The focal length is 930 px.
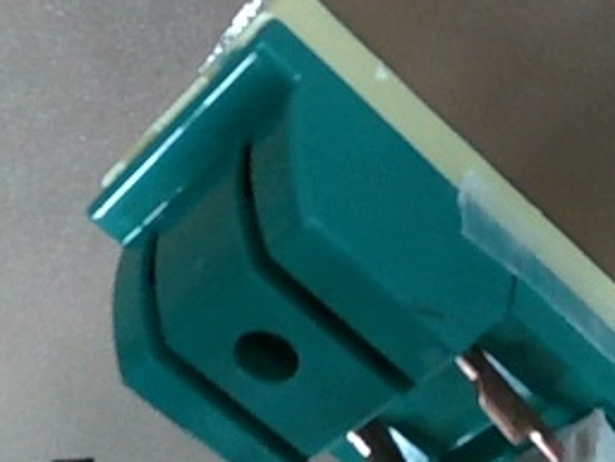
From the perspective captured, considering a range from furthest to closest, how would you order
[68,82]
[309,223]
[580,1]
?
[68,82]
[580,1]
[309,223]

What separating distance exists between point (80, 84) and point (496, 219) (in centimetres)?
7.5

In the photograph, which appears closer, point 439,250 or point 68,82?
point 439,250

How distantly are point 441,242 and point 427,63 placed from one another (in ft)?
0.109

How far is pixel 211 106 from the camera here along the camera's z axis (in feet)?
0.435

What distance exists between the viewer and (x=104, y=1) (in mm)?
154

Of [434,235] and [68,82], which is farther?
[68,82]

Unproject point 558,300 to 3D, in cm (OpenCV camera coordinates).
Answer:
(3.8, 1.1, 13.9)

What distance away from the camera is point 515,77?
0.143 meters

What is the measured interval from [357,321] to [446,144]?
38 mm

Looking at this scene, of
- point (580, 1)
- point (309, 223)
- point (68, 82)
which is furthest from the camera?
point (68, 82)

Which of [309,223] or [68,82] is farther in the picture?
[68,82]

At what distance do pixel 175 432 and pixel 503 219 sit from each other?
0.307 feet

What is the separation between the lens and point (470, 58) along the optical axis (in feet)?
0.471

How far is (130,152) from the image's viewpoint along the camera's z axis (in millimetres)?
169

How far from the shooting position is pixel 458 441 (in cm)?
14.4

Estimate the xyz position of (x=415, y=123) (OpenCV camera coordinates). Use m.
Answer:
(0.017, -0.017, 0.141)

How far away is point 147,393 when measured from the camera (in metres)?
0.133

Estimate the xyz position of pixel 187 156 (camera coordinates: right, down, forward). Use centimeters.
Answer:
(-1.7, -1.1, 13.7)

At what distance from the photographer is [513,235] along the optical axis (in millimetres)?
141

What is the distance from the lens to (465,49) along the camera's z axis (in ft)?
0.469

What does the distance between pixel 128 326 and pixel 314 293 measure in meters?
0.031

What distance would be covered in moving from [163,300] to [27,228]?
0.064 metres
